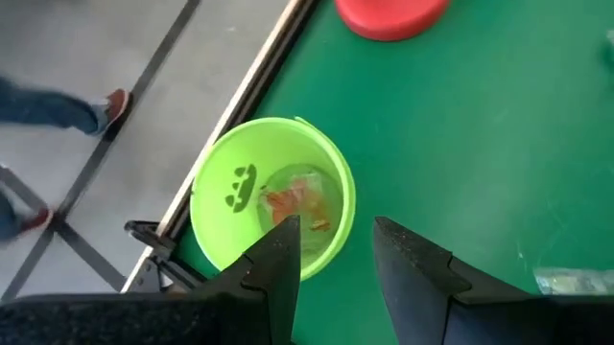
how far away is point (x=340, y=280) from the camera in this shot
356 millimetres
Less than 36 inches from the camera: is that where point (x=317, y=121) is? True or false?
true
